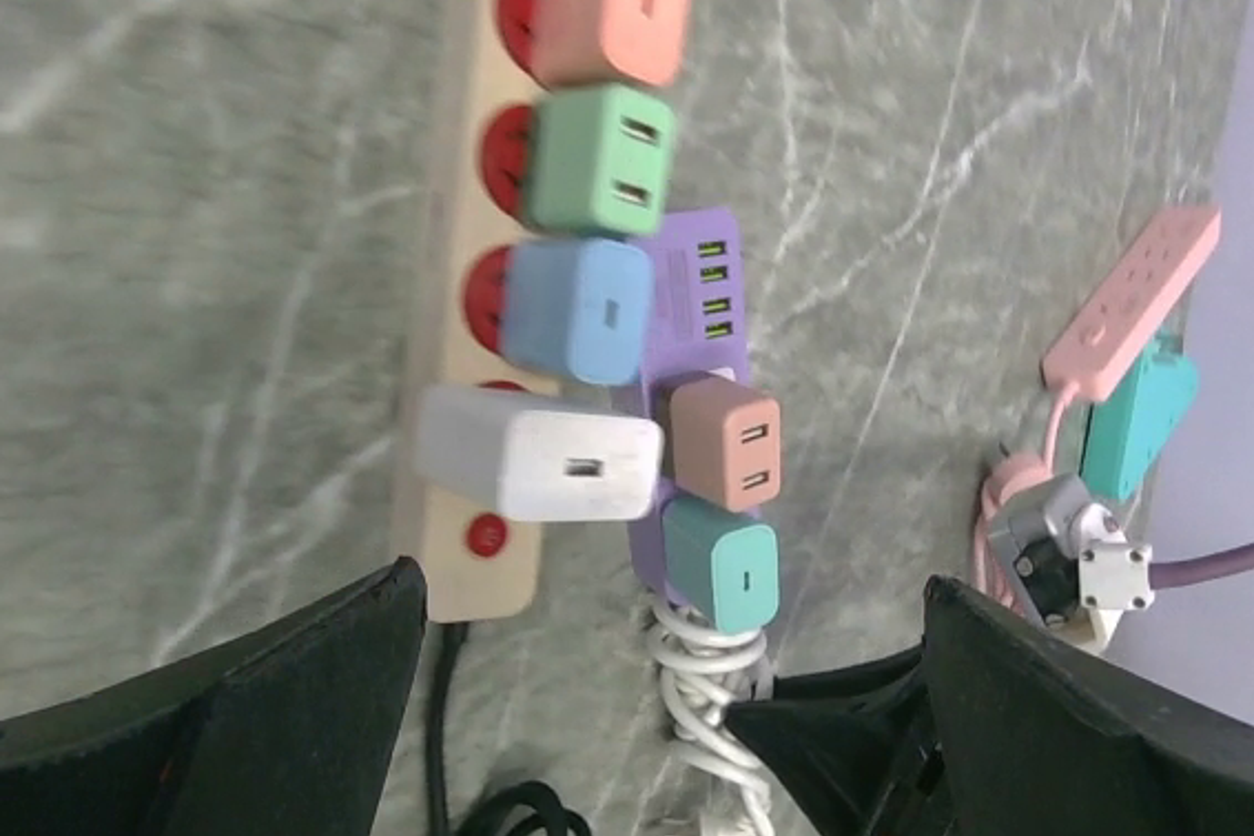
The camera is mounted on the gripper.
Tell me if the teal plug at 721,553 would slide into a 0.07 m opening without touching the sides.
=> yep
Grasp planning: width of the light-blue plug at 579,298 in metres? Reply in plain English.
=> The light-blue plug at 579,298: about 0.047 m.
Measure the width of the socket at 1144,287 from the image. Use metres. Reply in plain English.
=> The socket at 1144,287: about 0.050 m.
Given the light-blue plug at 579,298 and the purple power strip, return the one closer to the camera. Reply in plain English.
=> The light-blue plug.
